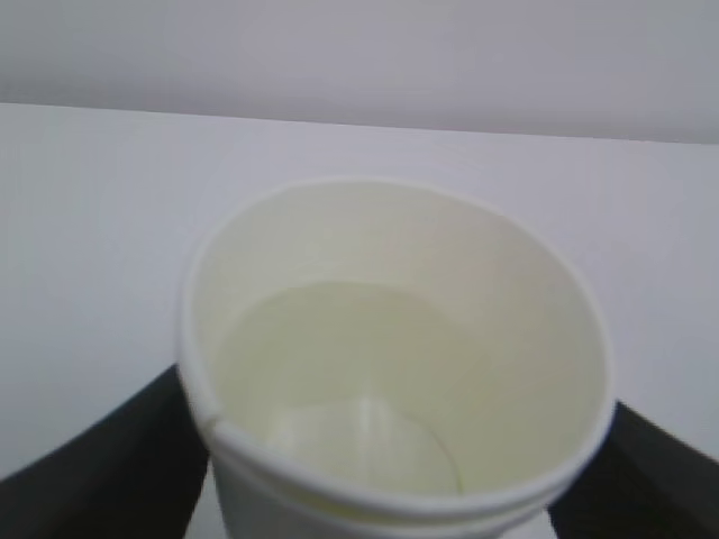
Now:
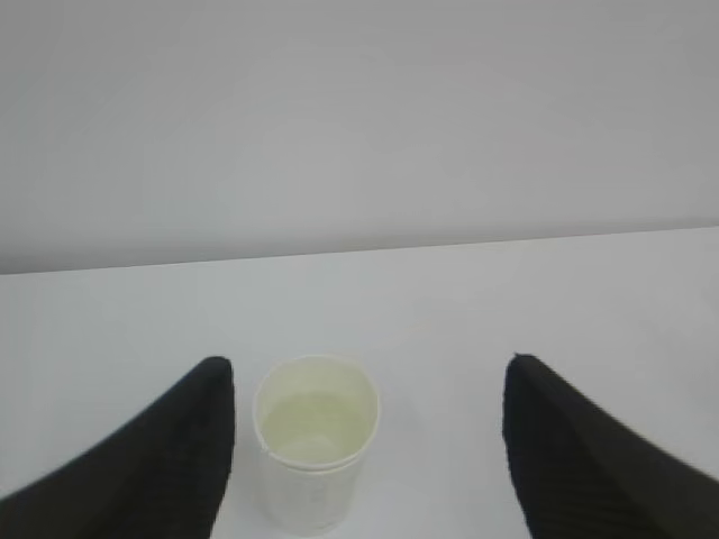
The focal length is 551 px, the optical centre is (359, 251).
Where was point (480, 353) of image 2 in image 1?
[649, 283]
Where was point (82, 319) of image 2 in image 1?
out of view
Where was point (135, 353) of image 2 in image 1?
[10, 220]
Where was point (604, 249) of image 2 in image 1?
out of view
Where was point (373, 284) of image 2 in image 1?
[446, 169]
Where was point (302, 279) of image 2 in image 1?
[330, 150]
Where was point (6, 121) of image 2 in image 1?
out of view
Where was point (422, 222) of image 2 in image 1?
[523, 94]
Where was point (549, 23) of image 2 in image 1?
out of view
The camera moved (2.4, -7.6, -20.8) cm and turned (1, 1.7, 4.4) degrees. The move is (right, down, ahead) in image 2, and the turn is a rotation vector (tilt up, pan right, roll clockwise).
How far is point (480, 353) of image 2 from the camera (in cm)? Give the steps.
Match in image 1: (649, 283)
Lens distortion: small
Corrected for the turn = (649, 283) rotated by (-1, -1.7, -4.4) degrees = (631, 271)
Shift in x = 631 - 480 = 151 px
Pixels from centre = 631 - 359 = 272 px
Depth = (focal length · move right - pixels from centre · move ahead) / shift = (551 · 2.4 - 272 · (-20.8)) / 151 = (1322.4 - (-5657.6)) / 151 = 6980 / 151 = 46.2 cm
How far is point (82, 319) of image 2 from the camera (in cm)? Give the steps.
Match in image 1: out of view, so can't triangulate
Estimated depth ≈ 45.5 cm
